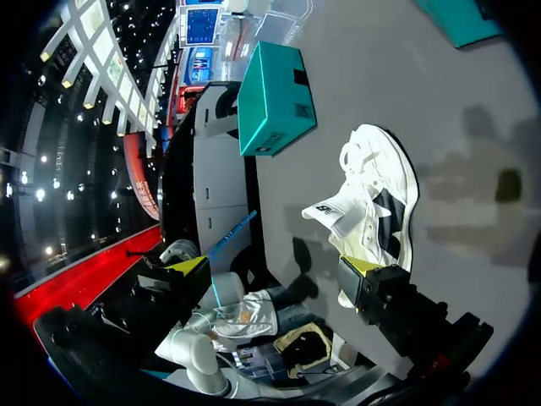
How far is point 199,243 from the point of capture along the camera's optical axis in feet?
7.821

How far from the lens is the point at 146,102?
17.352 ft

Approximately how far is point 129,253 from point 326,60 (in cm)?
736.5

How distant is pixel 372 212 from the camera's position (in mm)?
202

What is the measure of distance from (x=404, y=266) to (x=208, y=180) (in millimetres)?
2575

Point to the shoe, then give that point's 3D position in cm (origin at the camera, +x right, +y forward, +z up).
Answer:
[376, 204], at (13.7, 21.4, -1.3)

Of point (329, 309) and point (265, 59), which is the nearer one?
point (265, 59)

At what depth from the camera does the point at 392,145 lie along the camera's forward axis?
0.704 feet

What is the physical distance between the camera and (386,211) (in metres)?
0.208

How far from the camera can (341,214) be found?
0.627ft

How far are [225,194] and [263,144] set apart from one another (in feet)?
6.875

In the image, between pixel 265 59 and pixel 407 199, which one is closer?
pixel 407 199

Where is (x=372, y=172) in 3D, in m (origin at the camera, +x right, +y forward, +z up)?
(0.137, 0.224, 0.030)

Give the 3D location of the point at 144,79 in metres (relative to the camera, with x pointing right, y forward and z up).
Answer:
(-5.456, 4.874, 4.870)

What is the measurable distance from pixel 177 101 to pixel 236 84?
4595 millimetres

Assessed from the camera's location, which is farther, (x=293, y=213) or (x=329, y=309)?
(x=293, y=213)

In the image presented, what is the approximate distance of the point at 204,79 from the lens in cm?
561.2

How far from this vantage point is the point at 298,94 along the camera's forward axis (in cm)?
42.8
